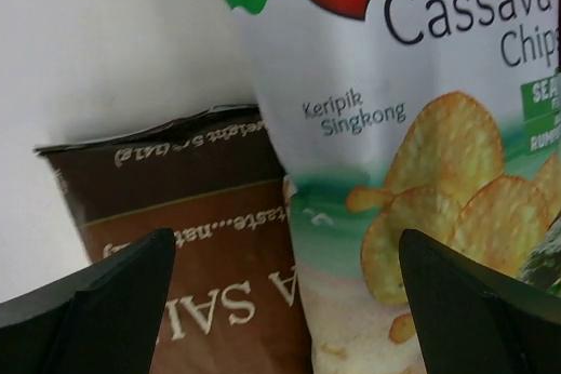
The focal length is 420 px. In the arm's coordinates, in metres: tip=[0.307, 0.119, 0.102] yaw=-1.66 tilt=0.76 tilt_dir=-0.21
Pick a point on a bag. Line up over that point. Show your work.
Bag: at (401, 45)
Where the gripper would land: (274, 213)
Offset right in the picture ≈ 0.038 m
Offset up in the picture ≈ 0.065 m
Picture right, in the arm's axes = (cos(yaw), sin(yaw)) = (cos(-1.66), sin(-1.66)) = (-0.089, -0.996)
Picture up, in the arm's axes = (-sin(yaw), cos(yaw)) = (0.996, -0.089)
Move = offset right × picture right + offset up × picture up = 0.038 × (-0.089, -0.996) + 0.065 × (0.996, -0.089) = (0.061, -0.044) m
New position = tip + move = (0.307, 0.119) + (0.061, -0.044) = (0.368, 0.075) m
Distance to move = √(0.061² + (-0.044)²) = 0.075 m
Lined up before the move (within 0.02 m)? 0.075 ≥ 0.02, so no
